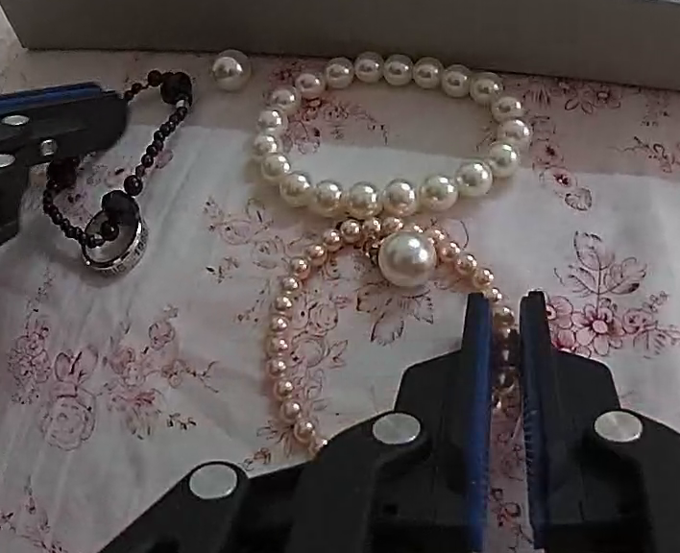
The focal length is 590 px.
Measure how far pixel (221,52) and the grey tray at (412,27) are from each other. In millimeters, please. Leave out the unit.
65
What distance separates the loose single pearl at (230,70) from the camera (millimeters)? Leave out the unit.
181
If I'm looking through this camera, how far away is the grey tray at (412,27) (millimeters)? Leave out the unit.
159
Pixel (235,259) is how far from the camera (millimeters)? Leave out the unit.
155
